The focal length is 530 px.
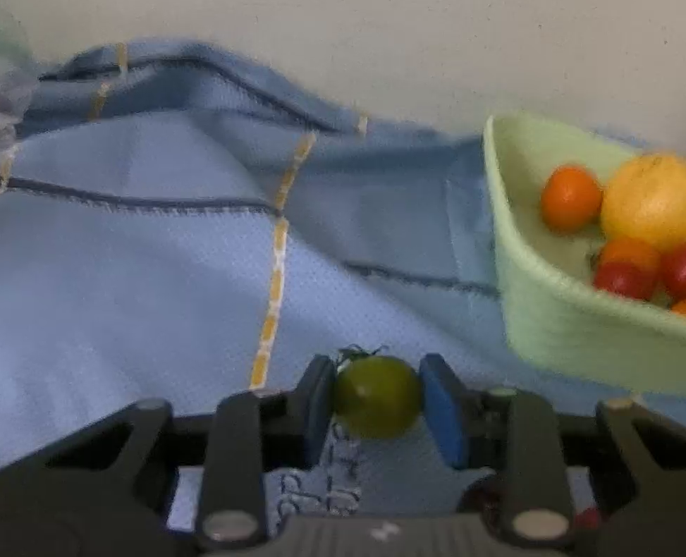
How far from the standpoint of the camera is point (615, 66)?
0.942ft

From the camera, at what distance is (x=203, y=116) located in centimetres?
27.0

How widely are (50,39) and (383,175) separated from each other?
22.0cm

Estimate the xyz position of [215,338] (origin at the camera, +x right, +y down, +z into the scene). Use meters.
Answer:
(-0.047, 0.022, 0.187)

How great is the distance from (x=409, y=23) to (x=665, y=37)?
173mm

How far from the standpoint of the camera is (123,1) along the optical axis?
0.814 ft

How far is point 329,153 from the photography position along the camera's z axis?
281mm

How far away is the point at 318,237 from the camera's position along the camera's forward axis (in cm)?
23.5

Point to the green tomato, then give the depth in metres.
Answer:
(377, 397), 0.150 metres

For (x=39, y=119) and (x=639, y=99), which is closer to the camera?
(x=39, y=119)

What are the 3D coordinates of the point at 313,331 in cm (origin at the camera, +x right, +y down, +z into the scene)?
(-1.1, 2.0, 19.7)

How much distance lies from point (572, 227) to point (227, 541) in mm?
266

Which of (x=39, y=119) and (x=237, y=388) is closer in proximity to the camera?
(x=237, y=388)

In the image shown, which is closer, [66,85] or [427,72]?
[66,85]

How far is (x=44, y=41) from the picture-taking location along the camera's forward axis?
0.842ft

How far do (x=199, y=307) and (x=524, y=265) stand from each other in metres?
0.119

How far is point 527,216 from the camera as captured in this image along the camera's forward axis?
29.4cm

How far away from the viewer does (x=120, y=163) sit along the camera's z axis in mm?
238
